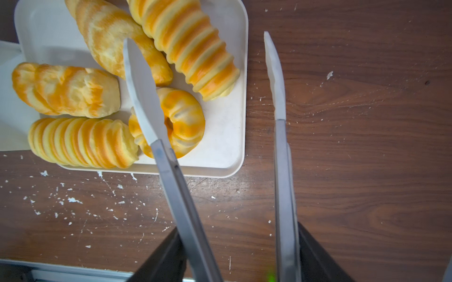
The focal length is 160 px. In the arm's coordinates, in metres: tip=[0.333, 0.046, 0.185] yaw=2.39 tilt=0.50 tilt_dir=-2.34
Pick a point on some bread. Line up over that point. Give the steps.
Bread: pixel (73, 89)
Where the gripper would land: (232, 178)
Offset right in the image ≈ -0.208 m
Offset up in the image ≈ 0.115 m
Image right, in the arm's axes = (cos(yaw), sin(yaw)) = (cos(2.39), sin(2.39)) = (-0.731, 0.683)
Image up, in the arm's axes = (-sin(yaw), cos(yaw)) = (-0.683, -0.731)
Move = offset right * image right + offset up * image up = -0.208 * (-0.731, 0.683) + 0.115 * (-0.683, -0.731) = (0.074, -0.226) m
Target = tip + move = (0.333, 0.046) + (0.074, -0.226) = (0.407, -0.180) m
Length of the move = sqrt(0.074^2 + (-0.226)^2) = 0.238 m
Already lined up (within 0.02 m)? 0.238 >= 0.02, so no
